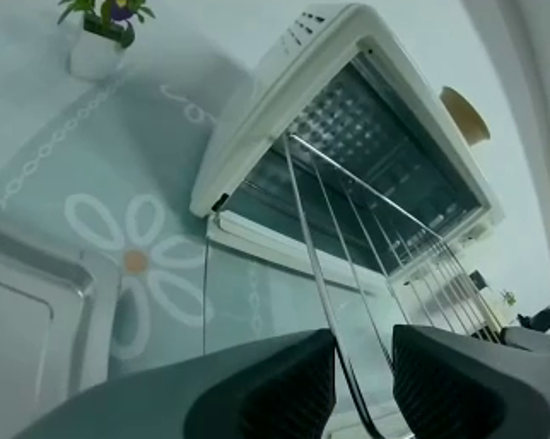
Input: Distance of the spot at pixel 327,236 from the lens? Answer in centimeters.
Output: 40.4 centimeters
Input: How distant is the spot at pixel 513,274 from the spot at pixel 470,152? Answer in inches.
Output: 74.9 inches
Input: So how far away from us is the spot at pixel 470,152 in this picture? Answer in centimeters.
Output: 23.2 centimeters
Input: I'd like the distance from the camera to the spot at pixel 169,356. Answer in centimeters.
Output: 19.6 centimeters
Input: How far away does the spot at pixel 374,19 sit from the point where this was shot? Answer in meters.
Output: 0.148 meters
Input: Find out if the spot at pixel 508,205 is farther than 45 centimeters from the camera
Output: yep
